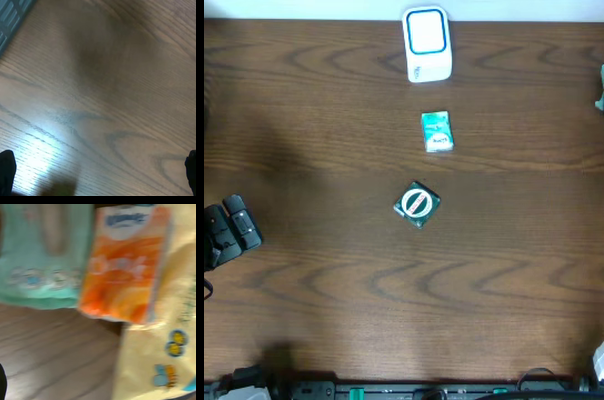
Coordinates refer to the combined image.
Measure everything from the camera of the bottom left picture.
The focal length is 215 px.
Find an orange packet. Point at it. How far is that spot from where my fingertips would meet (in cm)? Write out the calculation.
Where the fingertips would meet: at (109, 378), depth ≈ 9.5 cm
Orange packet: at (125, 267), depth ≈ 12.7 cm
Forward = object depth − fingertip depth = 12.7 − 9.5 = 3.2 cm
Right of the fingertips ≈ 0.9 cm
Down from the fingertips ≈ -5.4 cm
Distance = √(forward² + right² + down²) = √(3.2² + 0.9² + (-5.4)²) = 6.3 cm
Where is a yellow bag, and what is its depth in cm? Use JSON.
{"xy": [190, 300], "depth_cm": 13.5}
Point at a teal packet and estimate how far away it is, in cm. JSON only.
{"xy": [33, 247], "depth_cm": 12.5}
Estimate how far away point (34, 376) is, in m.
0.170
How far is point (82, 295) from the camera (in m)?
0.130
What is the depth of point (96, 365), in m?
0.184
